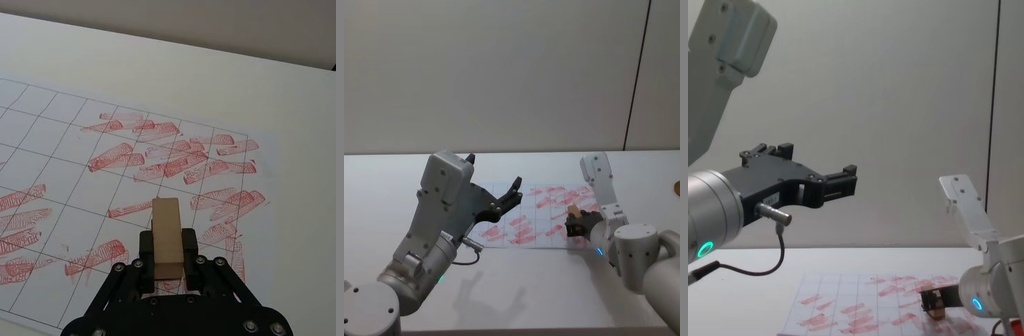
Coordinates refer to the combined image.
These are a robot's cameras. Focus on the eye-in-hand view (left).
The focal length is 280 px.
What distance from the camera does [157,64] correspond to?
310 mm

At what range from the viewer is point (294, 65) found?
330 mm

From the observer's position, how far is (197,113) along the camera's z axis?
27.5 cm

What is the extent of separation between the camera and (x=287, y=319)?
0.18 metres

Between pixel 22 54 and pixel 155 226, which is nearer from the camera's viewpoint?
pixel 155 226

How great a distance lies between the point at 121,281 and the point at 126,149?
12.8cm

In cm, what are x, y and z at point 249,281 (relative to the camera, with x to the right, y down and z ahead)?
(5.7, 7.9, 19.3)

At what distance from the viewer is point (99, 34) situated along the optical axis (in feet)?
1.09

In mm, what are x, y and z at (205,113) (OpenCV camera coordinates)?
(37, -55, 276)

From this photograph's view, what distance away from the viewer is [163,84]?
29.3 cm

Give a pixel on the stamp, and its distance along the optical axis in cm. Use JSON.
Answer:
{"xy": [165, 236], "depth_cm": 15.9}

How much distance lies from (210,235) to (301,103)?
184mm

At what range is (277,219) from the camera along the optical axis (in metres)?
0.22

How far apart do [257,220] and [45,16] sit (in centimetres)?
34.9

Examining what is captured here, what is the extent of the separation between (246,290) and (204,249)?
65mm

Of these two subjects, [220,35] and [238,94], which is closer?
[238,94]

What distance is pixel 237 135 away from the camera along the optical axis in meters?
0.26

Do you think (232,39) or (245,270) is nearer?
(245,270)
